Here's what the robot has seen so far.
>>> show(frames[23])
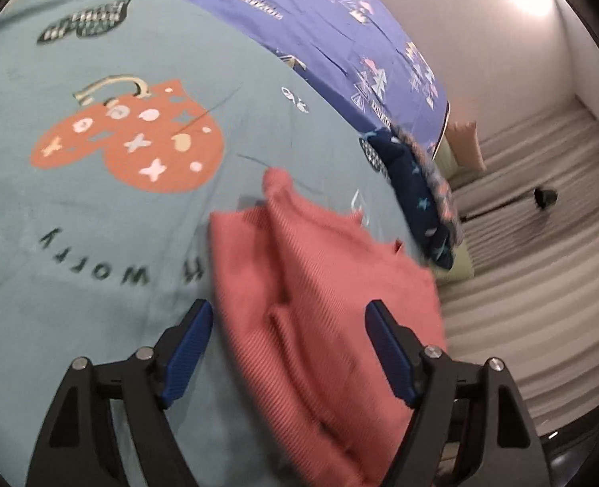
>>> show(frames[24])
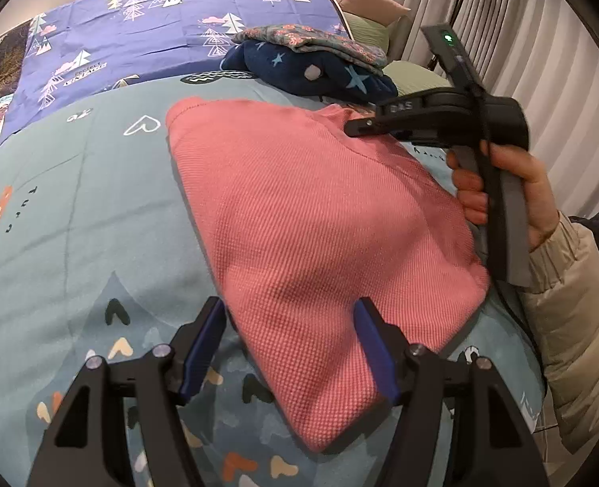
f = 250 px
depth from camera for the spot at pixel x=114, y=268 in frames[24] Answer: 0.109 m
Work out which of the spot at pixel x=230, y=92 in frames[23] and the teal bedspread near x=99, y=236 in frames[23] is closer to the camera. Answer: the teal bedspread near x=99, y=236 in frames[23]
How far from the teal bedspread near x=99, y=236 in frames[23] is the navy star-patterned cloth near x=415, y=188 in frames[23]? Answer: 0.504 m
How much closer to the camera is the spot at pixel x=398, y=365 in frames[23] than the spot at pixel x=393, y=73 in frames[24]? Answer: 0.890 m
